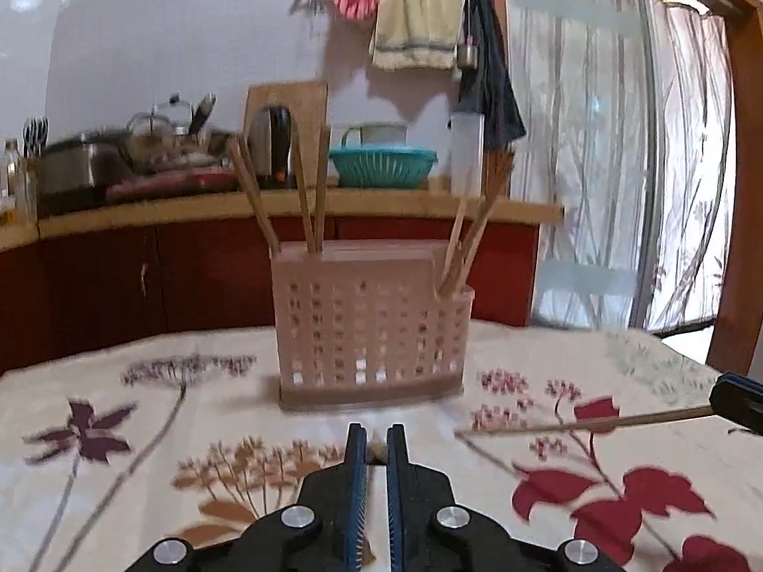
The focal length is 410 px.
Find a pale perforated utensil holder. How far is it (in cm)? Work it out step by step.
Position in the image: (364, 326)
Edges: (276, 328), (469, 318)
Size in the image = sqrt((469 - 276)^2 + (328 - 318)^2) = 193 px
Physical size: about 17.5 cm
Depth = focal length * physical size / size in the image = 410 * 17.5 / 193 = 37.2 cm
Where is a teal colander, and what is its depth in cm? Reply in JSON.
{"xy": [386, 167], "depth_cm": 92.6}
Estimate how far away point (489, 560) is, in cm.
6.5
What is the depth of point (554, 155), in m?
1.346
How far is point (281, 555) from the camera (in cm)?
6.6
